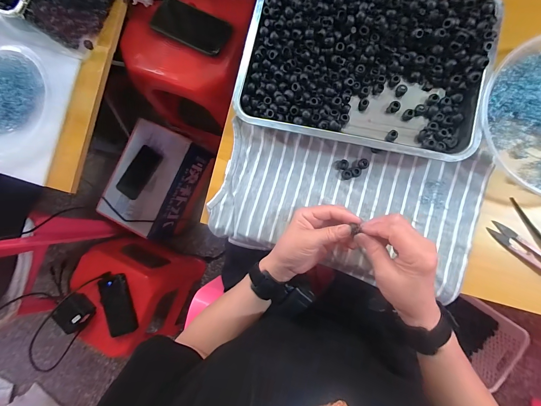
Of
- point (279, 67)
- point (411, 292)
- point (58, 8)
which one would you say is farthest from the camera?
point (58, 8)

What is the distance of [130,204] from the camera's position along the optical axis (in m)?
0.840

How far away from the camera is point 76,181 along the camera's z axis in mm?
537

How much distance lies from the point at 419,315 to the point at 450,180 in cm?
20.9

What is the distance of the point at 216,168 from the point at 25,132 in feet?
1.346

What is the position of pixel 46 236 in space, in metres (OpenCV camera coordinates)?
(-0.612, 0.091, 0.735)

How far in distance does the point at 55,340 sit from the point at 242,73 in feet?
4.005

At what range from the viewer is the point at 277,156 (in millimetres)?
434

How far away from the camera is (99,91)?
544 mm

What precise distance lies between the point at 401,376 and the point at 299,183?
0.324m

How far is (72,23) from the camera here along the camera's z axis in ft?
1.679

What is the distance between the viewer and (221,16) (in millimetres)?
555

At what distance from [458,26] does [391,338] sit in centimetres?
46.2

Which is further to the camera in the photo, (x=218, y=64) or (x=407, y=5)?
(x=218, y=64)

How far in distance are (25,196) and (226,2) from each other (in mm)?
672

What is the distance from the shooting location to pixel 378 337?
0.425m

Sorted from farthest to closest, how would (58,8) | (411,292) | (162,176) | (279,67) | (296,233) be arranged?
(162,176) → (58,8) → (279,67) → (296,233) → (411,292)

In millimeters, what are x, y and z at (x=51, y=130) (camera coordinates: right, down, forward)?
(-428, -142, 527)

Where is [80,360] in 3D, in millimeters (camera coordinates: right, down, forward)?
(-700, 580, 996)

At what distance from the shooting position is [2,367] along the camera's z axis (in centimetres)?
105.5

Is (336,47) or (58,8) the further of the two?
(58,8)

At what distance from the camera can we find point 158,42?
596 mm

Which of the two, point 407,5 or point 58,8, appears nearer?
point 407,5
